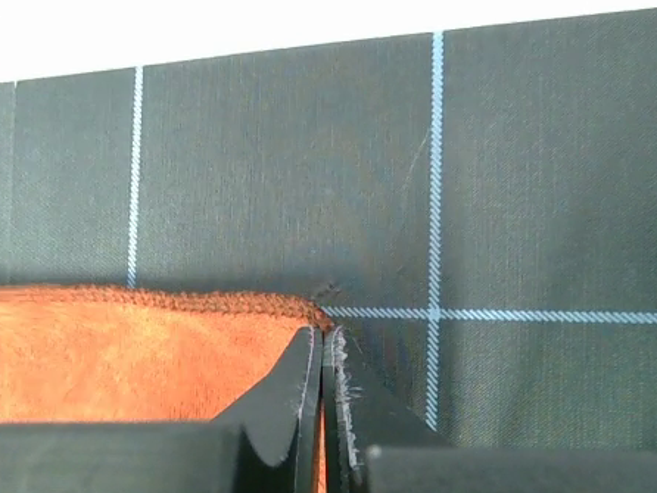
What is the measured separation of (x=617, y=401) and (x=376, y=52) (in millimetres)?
123

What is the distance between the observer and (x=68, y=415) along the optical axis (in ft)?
0.645

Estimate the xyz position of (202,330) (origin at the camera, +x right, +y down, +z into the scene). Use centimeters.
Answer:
(-4.0, 2.7, 18.3)

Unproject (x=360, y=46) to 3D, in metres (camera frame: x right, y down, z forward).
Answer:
(0.010, -0.062, 0.182)

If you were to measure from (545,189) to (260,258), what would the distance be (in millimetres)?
89

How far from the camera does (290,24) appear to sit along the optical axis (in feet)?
0.618

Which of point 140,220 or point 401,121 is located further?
point 140,220

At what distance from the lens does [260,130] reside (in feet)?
0.622

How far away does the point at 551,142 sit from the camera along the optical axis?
0.535ft

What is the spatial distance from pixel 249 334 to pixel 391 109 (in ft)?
0.268

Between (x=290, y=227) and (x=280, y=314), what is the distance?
28 millimetres

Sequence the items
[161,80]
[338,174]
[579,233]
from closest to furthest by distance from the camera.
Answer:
[579,233]
[338,174]
[161,80]

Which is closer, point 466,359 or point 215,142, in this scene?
point 466,359

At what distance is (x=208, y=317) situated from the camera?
0.599 feet

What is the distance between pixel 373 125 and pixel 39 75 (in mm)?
130

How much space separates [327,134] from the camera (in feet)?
0.600

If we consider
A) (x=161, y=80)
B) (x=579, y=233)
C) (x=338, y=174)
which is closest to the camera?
(x=579, y=233)

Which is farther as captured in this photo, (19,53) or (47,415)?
(19,53)

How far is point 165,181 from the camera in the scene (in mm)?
198

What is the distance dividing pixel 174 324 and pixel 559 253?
0.119 metres

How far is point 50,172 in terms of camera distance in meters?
0.213

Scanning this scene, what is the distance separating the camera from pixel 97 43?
0.211 metres

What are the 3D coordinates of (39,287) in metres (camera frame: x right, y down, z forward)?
(-0.104, 0.015, 0.207)
